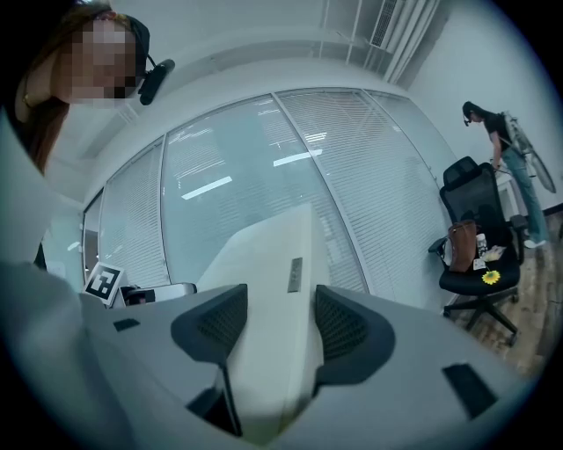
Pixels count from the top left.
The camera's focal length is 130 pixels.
### Is distance camera to the spot at pixel column 363, row 218 smaller than 1000 mm? (Y/N)
Y

### In this picture, how far from the camera is the spot at pixel column 339, row 271?
644 mm

### What depth would a depth sensor at the camera report for the spot at pixel column 182, row 262?
655 mm

### Can you estimate how far the spot at pixel column 339, row 271 is from the spot at pixel column 363, row 218?
330 mm

### Distance of the spot at pixel column 182, row 262 relative to the spot at pixel column 249, row 222?
471 mm

